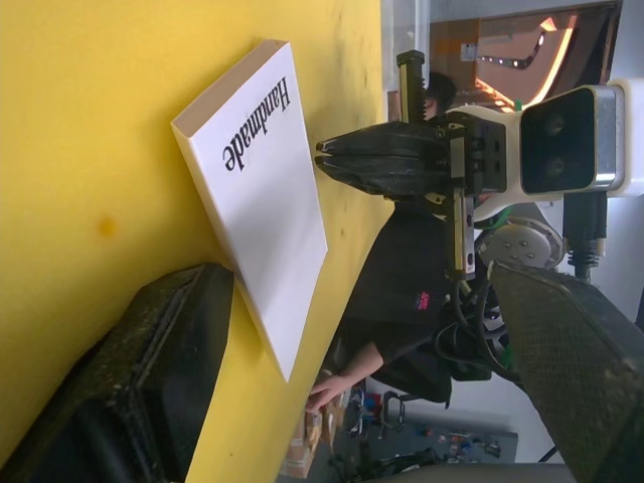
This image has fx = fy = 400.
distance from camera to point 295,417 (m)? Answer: Depth: 0.172 m.
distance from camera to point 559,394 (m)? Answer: Depth: 0.072 m.
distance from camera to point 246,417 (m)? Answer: Depth: 0.121 m.
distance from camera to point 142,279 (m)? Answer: Depth: 0.076 m.
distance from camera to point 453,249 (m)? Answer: Depth: 0.204 m.
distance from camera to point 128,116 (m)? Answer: Depth: 0.072 m.
